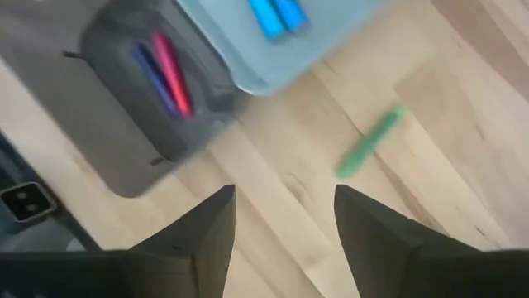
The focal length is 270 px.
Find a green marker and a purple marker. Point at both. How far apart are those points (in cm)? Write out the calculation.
Green marker: at (369, 141), depth ≈ 25.6 cm
Purple marker: at (155, 79), depth ≈ 27.3 cm
Difference in the image plane ≈ 22.2 cm
Depth difference = 27.3 − 25.6 = 1.7 cm
Total distance = √(difference in the image plane² + depth difference²) = √(22.2² + 1.7²) = 22.3 cm
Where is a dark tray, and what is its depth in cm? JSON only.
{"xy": [124, 141], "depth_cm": 26.7}
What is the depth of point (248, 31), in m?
0.255
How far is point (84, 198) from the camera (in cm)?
32.6
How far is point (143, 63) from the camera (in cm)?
27.1
